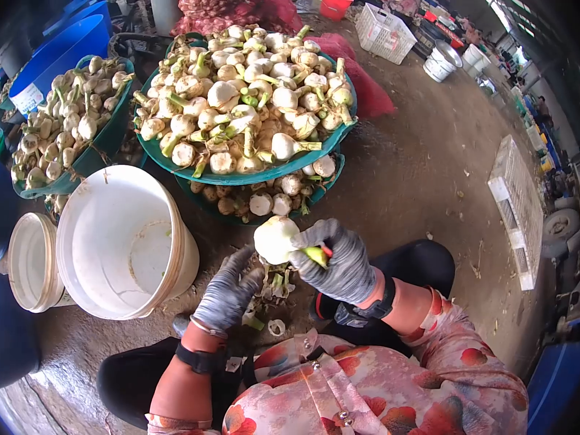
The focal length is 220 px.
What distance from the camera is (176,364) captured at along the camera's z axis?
0.782ft

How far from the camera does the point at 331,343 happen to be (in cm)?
36.3

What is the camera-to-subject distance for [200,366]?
9.43 inches

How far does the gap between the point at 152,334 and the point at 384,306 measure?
0.718m

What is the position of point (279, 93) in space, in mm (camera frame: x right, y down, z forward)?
(-19, -252, 404)

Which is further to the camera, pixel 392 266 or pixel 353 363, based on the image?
pixel 392 266

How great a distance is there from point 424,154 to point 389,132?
0.829 ft

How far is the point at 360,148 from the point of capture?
3.030 feet

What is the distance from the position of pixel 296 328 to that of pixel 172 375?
0.514m

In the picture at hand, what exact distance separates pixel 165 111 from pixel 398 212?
3.001ft

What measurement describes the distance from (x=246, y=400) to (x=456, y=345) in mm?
299

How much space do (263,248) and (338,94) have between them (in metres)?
0.377

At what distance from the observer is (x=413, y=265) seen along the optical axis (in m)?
0.371

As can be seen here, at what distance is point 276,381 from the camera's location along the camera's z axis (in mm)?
237

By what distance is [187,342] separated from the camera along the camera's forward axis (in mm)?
254

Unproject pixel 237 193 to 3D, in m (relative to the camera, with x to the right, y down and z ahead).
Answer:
(-0.137, -0.064, 0.567)

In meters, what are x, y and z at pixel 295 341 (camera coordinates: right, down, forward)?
(0.012, 0.236, 0.377)

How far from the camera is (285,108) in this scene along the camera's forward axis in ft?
1.361

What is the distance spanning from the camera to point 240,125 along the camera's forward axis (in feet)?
1.319

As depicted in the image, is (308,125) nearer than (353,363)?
No
